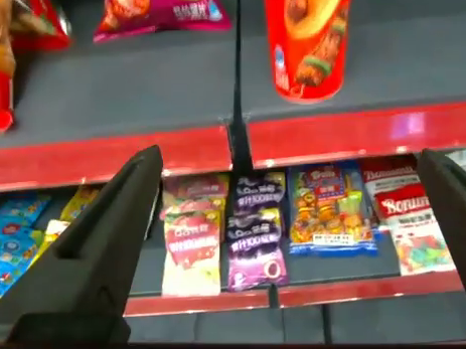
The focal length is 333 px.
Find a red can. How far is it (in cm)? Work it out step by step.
Position in the image: (305, 37)
Opposite edges: (270, 44), (345, 44)
Apparent span = 345 - 270 = 75 px
Actual span: about 5.9 cm
Depth = focal length * actual span / apparent span = 333 * 5.9 / 75 = 26.2 cm
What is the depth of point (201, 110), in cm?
29.5
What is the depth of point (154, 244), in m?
0.69
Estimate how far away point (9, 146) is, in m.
0.30
